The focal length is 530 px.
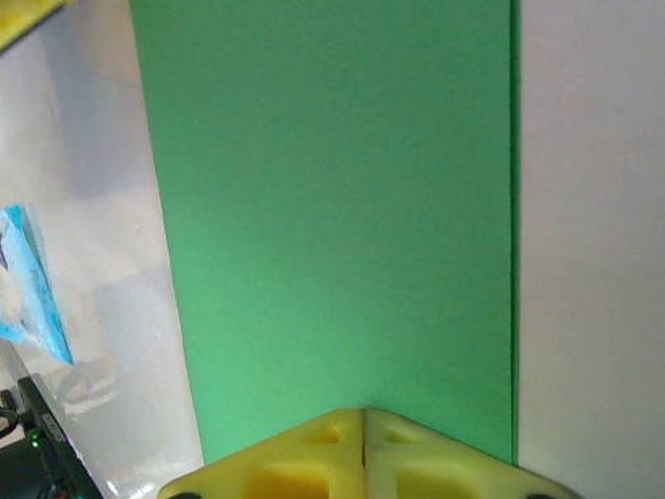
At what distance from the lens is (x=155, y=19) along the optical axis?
11.6 cm

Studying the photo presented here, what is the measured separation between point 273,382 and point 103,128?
9.5 centimetres

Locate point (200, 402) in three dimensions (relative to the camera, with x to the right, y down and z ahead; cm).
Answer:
(-3.9, 4.6, 16.0)

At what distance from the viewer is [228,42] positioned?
9.6 centimetres

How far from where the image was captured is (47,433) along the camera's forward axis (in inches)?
17.19

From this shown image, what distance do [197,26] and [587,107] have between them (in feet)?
0.259

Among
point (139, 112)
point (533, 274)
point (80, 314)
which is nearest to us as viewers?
point (533, 274)

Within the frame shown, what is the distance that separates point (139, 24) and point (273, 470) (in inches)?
4.04

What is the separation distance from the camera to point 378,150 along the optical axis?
75mm

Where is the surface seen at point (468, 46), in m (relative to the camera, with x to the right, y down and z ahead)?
(0.015, -0.023, 0.059)

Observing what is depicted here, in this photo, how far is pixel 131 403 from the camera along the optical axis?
22.8cm

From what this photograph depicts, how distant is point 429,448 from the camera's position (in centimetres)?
7.5

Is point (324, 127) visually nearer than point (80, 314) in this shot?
Yes

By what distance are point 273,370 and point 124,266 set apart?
0.088 m

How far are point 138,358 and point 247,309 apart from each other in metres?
0.099

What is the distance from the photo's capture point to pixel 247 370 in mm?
128

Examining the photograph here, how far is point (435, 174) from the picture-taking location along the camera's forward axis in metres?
0.068

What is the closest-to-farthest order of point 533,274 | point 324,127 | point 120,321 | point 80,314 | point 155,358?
point 533,274 < point 324,127 < point 155,358 < point 120,321 < point 80,314

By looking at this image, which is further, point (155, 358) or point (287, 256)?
point (155, 358)

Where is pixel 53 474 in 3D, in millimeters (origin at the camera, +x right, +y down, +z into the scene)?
(-212, 171, 411)

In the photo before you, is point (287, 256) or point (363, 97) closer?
point (363, 97)

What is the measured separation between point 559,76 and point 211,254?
0.092m

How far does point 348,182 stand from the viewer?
81 millimetres
